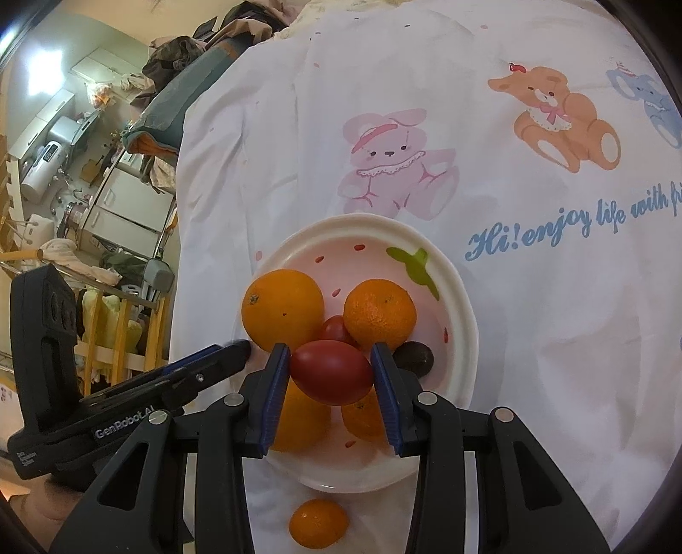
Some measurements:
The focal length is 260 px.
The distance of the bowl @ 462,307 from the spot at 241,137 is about 42.1 centimetres.
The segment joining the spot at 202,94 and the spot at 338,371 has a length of 60.0 centimetres.
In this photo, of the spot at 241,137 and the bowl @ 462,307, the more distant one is the spot at 241,137.
